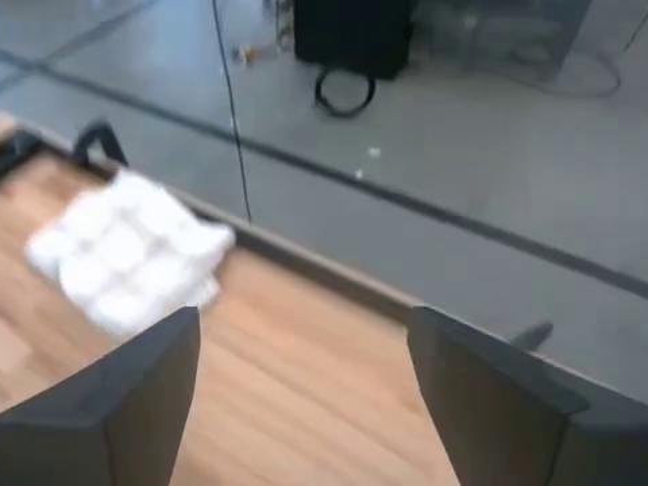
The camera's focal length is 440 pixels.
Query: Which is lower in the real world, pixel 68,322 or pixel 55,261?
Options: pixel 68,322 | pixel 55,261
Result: pixel 68,322
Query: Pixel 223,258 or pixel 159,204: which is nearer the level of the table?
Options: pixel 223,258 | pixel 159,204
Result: pixel 223,258
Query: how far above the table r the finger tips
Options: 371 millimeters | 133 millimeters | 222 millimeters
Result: 371 millimeters
